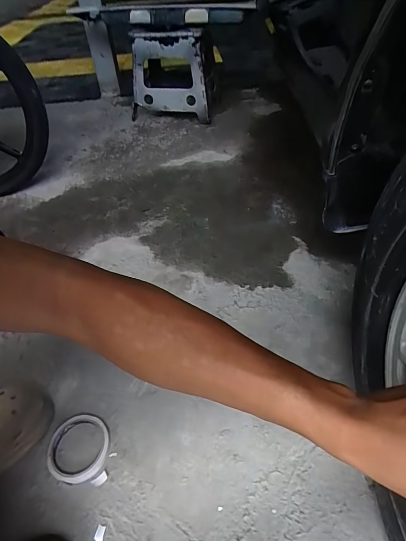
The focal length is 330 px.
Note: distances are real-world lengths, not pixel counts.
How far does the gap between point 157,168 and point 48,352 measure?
29.19 inches

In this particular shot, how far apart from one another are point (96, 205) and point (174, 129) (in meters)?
0.558

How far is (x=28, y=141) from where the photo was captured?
40.23 inches

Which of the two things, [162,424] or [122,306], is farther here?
[162,424]

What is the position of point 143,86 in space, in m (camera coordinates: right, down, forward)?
(-0.252, -0.784, 1.402)

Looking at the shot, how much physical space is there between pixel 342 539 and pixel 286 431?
0.141 m

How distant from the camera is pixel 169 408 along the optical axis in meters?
0.544

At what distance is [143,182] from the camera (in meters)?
1.084

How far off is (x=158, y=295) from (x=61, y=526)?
0.407 meters

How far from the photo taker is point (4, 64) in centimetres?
85.6

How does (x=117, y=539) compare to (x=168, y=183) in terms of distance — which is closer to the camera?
(x=117, y=539)

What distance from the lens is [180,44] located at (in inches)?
49.87

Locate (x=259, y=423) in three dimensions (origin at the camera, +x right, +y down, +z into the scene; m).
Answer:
(0.091, 0.244, 0.523)

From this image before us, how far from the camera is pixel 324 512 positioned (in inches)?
17.31

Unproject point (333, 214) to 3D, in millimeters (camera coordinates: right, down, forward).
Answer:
(220, -94, 554)

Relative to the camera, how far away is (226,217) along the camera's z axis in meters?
0.913

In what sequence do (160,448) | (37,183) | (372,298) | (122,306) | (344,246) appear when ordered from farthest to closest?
(37,183) → (344,246) → (160,448) → (372,298) → (122,306)

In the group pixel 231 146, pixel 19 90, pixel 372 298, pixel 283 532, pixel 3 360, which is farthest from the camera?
pixel 231 146

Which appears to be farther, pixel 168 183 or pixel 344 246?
pixel 168 183

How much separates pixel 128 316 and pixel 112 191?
0.911 metres

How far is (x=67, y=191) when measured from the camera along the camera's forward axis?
1065 mm

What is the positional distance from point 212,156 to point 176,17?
0.599 m

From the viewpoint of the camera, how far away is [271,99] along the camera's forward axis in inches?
60.93
